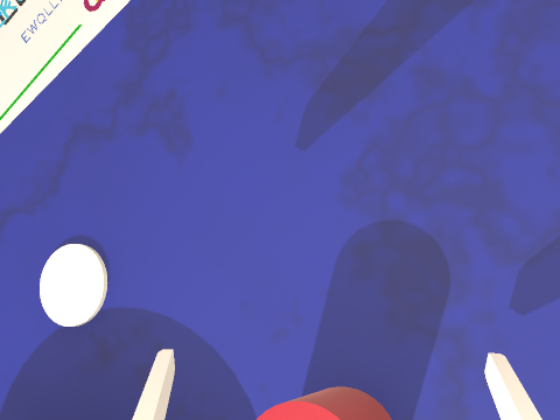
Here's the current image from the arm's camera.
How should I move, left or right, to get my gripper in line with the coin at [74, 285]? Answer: Left.
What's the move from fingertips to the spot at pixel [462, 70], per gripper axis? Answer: Right by 3.4 cm / up by 4.9 cm / forward by 5.0 cm.
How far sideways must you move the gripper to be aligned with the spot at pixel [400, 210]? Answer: Right by 1.9 cm.
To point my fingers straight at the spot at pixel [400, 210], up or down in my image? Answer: Up.
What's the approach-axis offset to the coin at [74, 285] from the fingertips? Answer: 5.7 cm.
